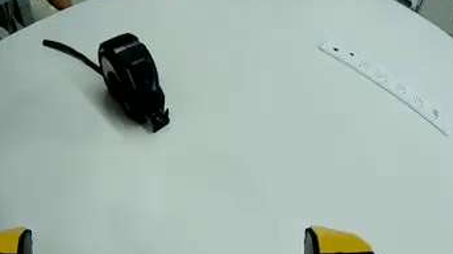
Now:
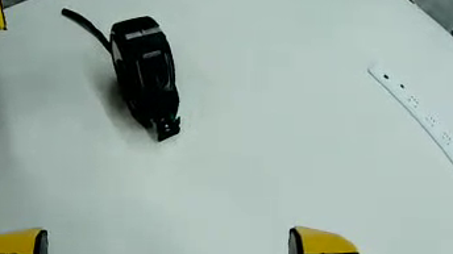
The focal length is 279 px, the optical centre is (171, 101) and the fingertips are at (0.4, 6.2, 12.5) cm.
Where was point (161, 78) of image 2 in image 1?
[149, 80]
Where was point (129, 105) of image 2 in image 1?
[124, 107]
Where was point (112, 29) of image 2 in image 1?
[100, 47]
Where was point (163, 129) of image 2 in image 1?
[157, 121]
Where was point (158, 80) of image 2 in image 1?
[147, 82]
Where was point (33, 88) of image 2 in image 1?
[30, 110]
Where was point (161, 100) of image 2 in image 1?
[151, 99]
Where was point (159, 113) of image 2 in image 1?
[151, 109]
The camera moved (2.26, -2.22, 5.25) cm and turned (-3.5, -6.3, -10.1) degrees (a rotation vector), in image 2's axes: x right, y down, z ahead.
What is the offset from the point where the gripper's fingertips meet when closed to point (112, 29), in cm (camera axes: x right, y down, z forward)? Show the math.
Same point in image 1: (100, 47)
Lens distortion: small
With the camera's turn undone = (100, 47) rotated by (3.5, 6.3, 10.1) degrees = (143, 21)
Parallax in x = 143 - 112 = 31 px
Pixels from centre = 143 - 171 = -28 px
Depth = (focal length * move right - pixels from centre * move ahead) / parallax = (279 * 2.26 - (-28) * 5.25) / 31 = (630.54 - (-147)) / 31 = 777.54 / 31 = 25.1 cm
Right of the camera ~ -5.5 cm
Down from the camera ~ -6.7 cm
Offset = (right, down, depth) - fingertips = (-5.5, -6.7, 25.1) - (0.4, 6.2, 12.5) = (-5.9, -12.9, 12.6) cm
Between the fingers? no
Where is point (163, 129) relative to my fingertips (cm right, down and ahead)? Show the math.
Same point in image 1: (157, 121)
Lens distortion: small
With the camera's turn undone = (157, 121) rotated by (3.5, 6.3, 10.1) degrees = (186, 104)
Parallax in y = 104 - 129 = -25 px
Pixels from centre = 104 - 101 = 3 px
Depth = (focal length * move down - pixels from centre * move ahead) / parallax = (279 * (-2.22) - 3 * 5.25) / (-25) = (-619.38 - 15.75) / (-25) = -635.13 / (-25) = 25.4 cm
Right of the camera = (x - centre x) * depth / focal length = (163 - 171) * 25.4 / 279 = -0.7 cm
Down from the camera = (y - centre y) * depth / focal length = (129 - 101) * 25.4 / 279 = 2.5 cm
Offset = (right, down, depth) - fingertips = (-0.7, 2.5, 25.4) - (0.4, 6.2, 12.5) = (-1.1, -3.7, 12.9) cm
Between the fingers? no
